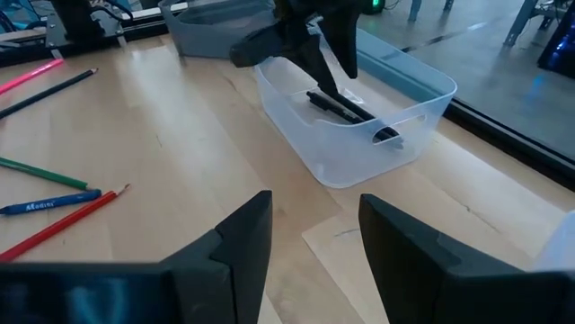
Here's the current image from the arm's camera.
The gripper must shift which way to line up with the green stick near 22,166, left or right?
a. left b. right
a
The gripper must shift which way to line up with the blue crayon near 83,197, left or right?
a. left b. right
a
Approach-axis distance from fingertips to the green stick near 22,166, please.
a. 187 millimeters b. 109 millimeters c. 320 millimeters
a
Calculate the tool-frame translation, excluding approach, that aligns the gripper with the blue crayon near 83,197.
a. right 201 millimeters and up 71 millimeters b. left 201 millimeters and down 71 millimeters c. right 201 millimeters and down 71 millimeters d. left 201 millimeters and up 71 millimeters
b
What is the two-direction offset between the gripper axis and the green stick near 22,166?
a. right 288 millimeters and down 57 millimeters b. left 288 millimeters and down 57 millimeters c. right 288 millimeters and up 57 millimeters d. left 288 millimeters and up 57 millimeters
b
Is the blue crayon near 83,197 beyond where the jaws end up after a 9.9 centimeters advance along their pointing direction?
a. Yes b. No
a
